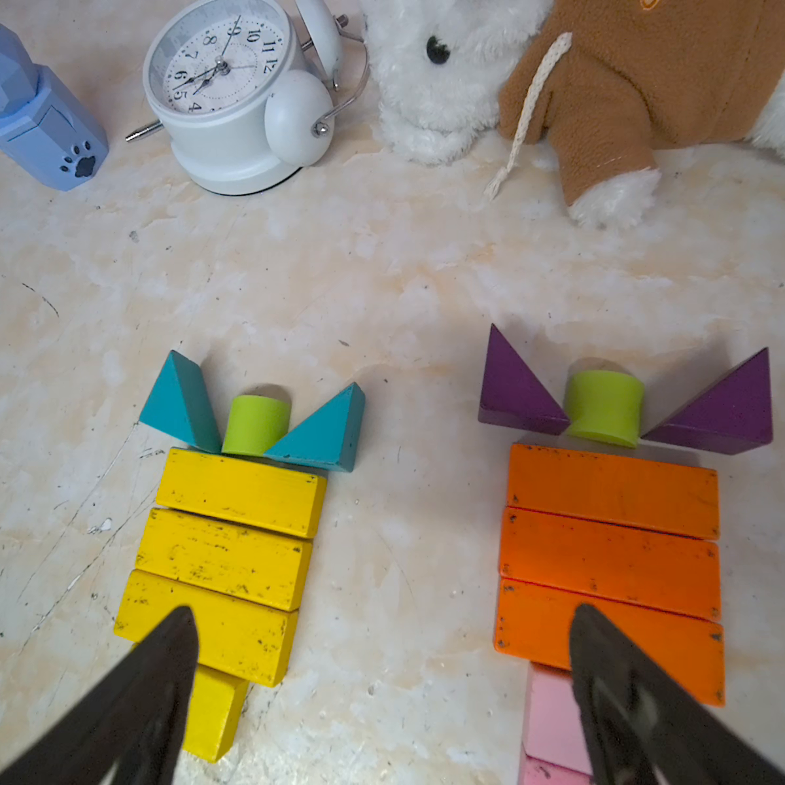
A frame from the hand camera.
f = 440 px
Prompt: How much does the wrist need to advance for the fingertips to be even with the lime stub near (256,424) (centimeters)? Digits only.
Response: 14.5

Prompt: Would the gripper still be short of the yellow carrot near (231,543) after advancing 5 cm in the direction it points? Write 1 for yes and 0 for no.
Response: 1

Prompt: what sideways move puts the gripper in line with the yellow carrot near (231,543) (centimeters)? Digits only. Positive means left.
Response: 7.6

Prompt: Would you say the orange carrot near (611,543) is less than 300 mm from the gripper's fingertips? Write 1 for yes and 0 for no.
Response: 1

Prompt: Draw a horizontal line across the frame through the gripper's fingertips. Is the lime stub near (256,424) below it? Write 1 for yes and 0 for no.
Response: 0

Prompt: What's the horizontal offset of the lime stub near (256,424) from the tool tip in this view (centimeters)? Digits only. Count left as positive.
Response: 6.7

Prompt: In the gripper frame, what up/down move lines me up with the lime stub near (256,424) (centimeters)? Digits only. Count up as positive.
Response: -3.7

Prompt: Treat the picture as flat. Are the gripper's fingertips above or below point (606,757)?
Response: above

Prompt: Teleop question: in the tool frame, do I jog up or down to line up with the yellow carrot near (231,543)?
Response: down

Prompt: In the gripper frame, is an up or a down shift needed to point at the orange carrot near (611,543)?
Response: down

